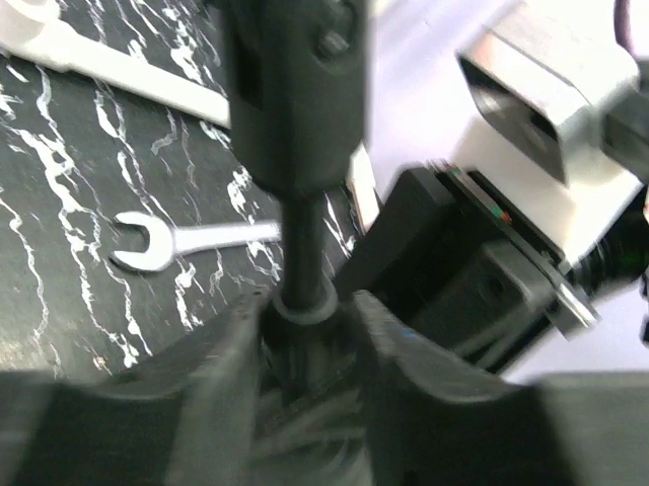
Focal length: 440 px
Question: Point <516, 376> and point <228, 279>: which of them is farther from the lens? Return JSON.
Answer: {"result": "point <516, 376>"}

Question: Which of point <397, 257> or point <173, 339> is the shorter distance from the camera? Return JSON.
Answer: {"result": "point <397, 257>"}

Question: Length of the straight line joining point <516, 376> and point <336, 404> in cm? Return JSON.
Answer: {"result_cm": 48.5}

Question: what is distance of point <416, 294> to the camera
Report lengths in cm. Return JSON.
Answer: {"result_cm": 17.6}

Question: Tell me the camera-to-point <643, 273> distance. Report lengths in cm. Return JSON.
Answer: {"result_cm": 19.5}

